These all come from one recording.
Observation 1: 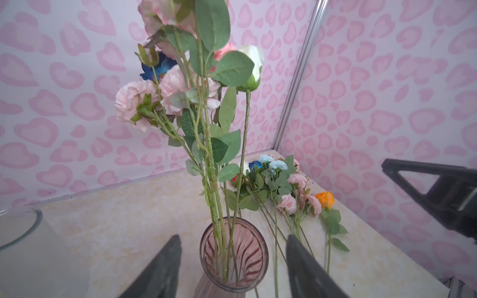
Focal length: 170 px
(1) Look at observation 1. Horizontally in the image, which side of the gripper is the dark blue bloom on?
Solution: left
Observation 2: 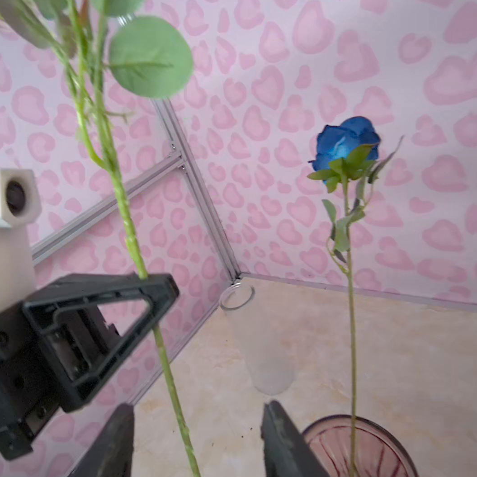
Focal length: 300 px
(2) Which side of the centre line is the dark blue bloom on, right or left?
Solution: right
